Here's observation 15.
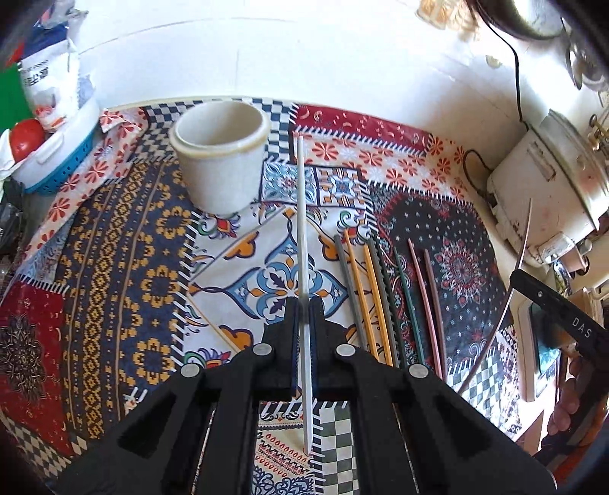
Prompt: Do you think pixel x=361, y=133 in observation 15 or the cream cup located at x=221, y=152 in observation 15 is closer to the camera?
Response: The cream cup located at x=221, y=152 in observation 15.

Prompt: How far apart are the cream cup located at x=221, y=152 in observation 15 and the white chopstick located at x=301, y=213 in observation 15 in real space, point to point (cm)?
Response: Approximately 7.8cm.

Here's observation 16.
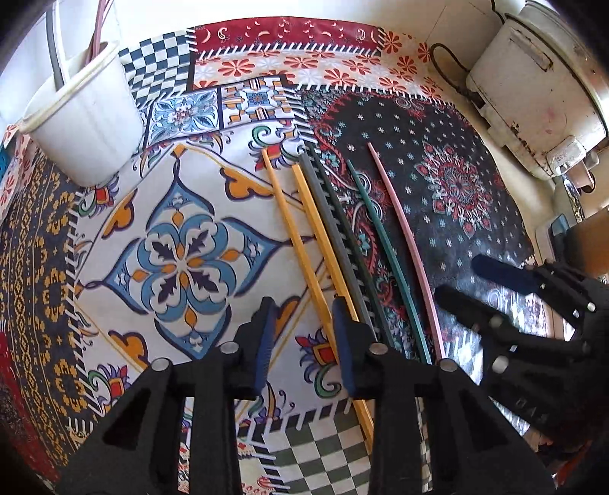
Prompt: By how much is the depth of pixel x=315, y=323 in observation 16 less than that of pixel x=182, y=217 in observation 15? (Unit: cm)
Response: 9.9cm.

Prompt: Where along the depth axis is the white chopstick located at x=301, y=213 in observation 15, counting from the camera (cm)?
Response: Approximately 16.3cm.

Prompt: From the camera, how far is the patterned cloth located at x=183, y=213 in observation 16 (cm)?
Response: Approximately 13.5cm.

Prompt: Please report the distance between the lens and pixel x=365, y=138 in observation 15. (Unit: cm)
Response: Approximately 35.5cm.

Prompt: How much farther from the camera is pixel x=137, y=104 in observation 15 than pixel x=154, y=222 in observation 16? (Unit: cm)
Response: 12.4cm.

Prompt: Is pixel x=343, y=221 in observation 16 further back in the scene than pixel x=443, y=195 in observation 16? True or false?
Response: False.

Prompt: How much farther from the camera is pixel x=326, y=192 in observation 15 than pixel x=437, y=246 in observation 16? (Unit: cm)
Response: 12.4cm.

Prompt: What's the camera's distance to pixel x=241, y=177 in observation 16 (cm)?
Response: Approximately 14.9cm.

